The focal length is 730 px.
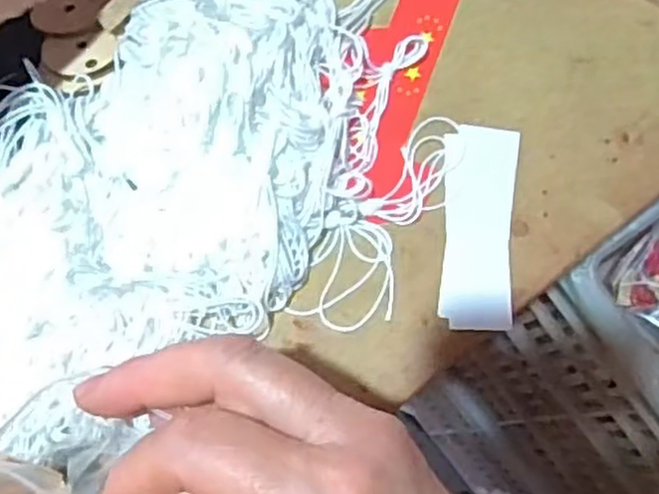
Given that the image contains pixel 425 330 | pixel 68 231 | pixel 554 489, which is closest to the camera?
pixel 68 231

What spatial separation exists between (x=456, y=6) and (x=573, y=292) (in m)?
0.171

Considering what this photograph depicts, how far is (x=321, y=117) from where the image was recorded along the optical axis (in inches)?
12.39

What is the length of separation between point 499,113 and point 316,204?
99 mm

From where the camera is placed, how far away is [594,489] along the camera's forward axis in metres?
0.607

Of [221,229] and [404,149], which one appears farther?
[404,149]

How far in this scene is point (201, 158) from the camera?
29.3 centimetres

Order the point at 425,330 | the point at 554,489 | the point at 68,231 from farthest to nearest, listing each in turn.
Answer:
1. the point at 554,489
2. the point at 425,330
3. the point at 68,231

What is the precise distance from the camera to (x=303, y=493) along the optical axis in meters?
0.175

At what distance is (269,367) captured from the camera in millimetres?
200

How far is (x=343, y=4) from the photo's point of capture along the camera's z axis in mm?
352

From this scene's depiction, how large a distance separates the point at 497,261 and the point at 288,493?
0.176 meters

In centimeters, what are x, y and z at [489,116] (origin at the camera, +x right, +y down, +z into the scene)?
(7.3, -5.9, 34.3)

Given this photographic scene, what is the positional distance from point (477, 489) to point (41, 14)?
0.848m

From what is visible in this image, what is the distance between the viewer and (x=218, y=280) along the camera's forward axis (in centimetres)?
30.0

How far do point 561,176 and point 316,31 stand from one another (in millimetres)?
127

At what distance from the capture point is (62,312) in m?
0.276

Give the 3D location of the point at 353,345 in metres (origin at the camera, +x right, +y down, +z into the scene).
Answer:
(0.010, 0.042, 0.310)

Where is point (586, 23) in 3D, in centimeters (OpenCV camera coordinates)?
(12.2, -10.5, 35.9)

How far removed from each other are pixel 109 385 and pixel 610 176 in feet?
0.781

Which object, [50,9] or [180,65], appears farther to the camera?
[50,9]

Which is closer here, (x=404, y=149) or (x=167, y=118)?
(x=167, y=118)

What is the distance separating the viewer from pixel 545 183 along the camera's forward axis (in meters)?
0.333
